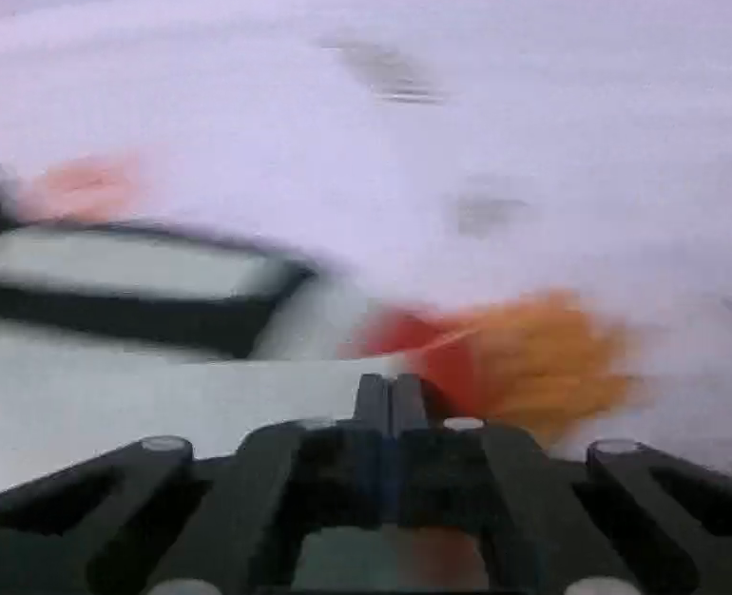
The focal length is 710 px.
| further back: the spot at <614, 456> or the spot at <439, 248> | the spot at <439, 248> |
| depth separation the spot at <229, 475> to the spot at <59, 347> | 11 cm |
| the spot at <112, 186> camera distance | 25 cm |
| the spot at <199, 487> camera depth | 9 cm |
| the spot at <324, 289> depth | 19 cm |
